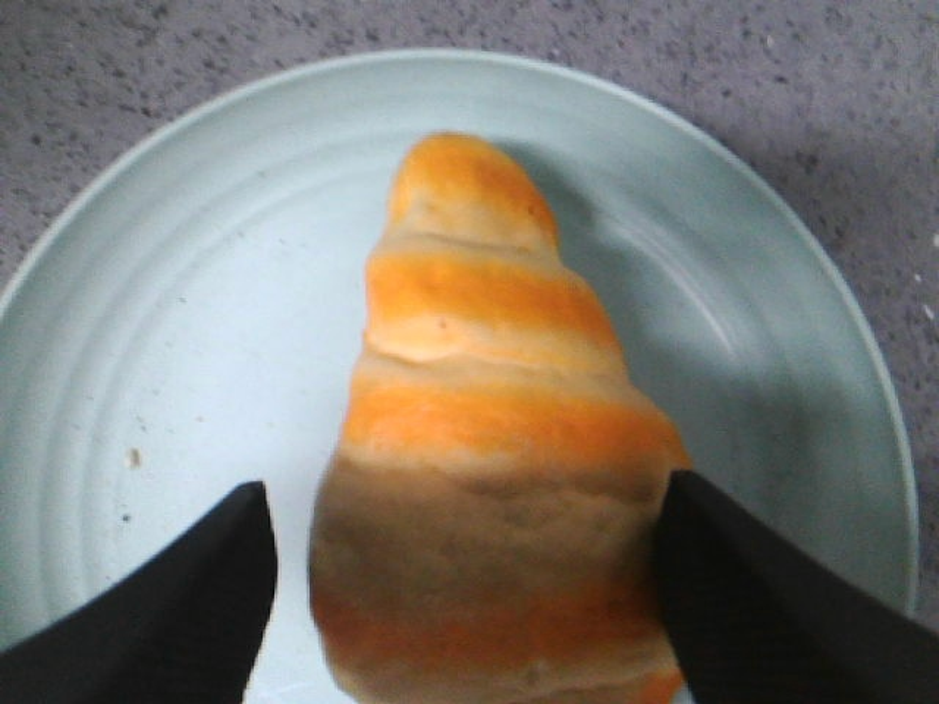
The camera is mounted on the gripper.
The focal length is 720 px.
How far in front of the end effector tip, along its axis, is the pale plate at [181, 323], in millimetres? ~76 millimetres.
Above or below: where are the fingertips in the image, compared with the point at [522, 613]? Above.
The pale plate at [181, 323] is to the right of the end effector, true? Nope.
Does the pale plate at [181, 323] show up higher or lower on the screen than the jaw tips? Higher.
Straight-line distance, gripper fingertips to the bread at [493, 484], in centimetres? ~1.5 centimetres.
